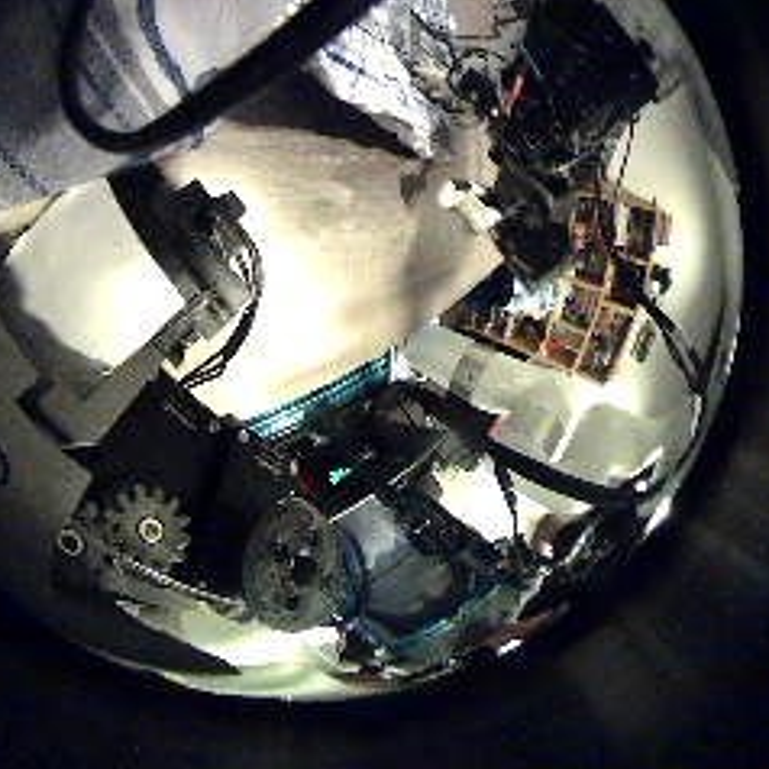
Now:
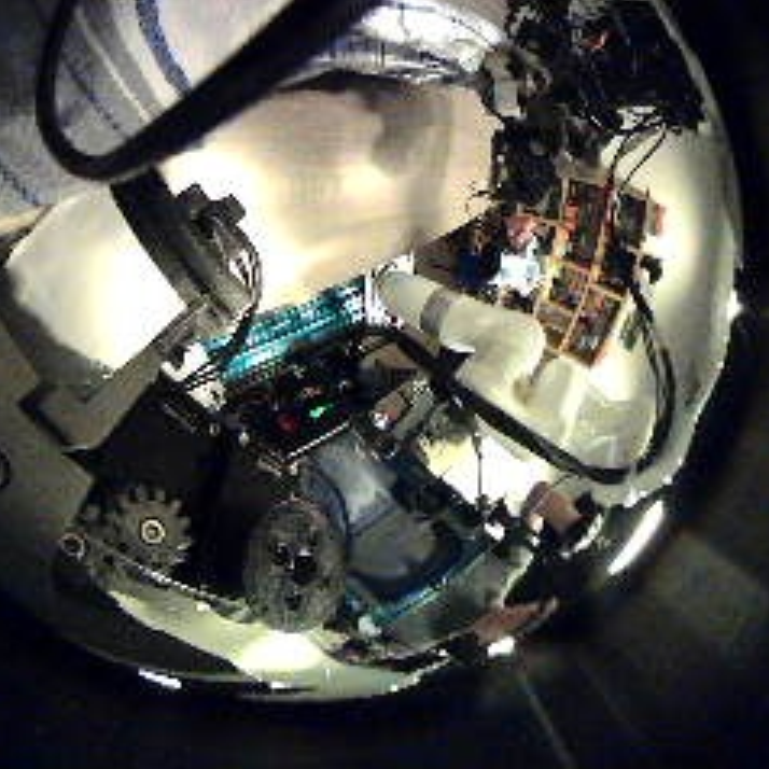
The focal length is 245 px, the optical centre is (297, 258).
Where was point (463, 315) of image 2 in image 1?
[497, 378]
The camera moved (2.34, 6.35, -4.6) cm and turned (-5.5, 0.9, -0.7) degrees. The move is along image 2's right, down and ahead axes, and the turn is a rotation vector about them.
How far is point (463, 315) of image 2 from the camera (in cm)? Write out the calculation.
Same point in image 1: (497, 378)
Lens distortion: too large to triangulate
Depth ~ 33.6 cm
